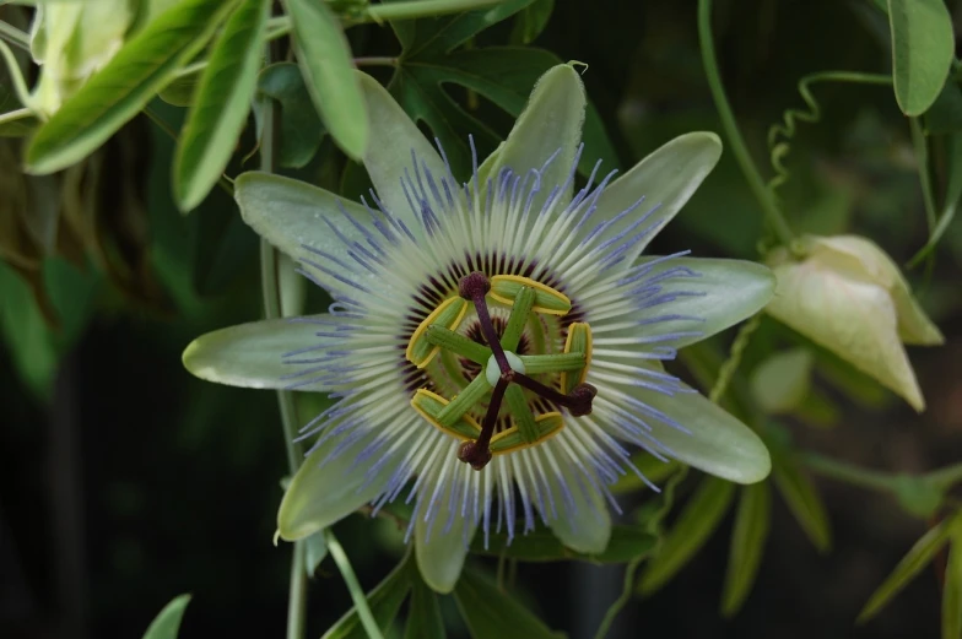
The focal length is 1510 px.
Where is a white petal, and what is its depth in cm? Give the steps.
Position in the image: (252, 355)
Edge pixels: (183, 359), (323, 342)
Span in pixels = √((323 - 183)² + (359 - 342)²) = 141 px
Physical span ≈ 1.9 cm
Distance from the camera = focal length · physical span / span in pixels = 1510 · 1.9 / 141 = 20.3 cm
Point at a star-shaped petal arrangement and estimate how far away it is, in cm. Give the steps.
Position in the image: (493, 330)
Edge pixels: (189, 369), (768, 296)
Span in pixels = √((768 - 189)² + (369 - 296)²) = 584 px
Physical span ≈ 8.3 cm
Distance from the camera = focal length · physical span / span in pixels = 1510 · 8.3 / 584 = 21.5 cm
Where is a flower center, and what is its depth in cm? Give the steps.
Position in the image: (501, 368)
Edge pixels: (501, 275), (506, 451)
Span in pixels = √((506 - 501)² + (451 - 275)²) = 176 px
Physical span ≈ 2.5 cm
Distance from the camera = focal length · physical span / span in pixels = 1510 · 2.5 / 176 = 21.4 cm
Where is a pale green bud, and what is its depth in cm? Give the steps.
Position in the image: (853, 307)
Edge pixels: (779, 249), (924, 401)
Span in pixels = √((924 - 779)² + (401 - 249)²) = 210 px
Physical span ≈ 3.2 cm
Distance from the camera = focal length · physical span / span in pixels = 1510 · 3.2 / 210 = 23.0 cm
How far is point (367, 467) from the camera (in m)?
0.22
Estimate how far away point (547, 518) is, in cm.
22.4
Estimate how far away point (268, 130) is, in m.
0.21
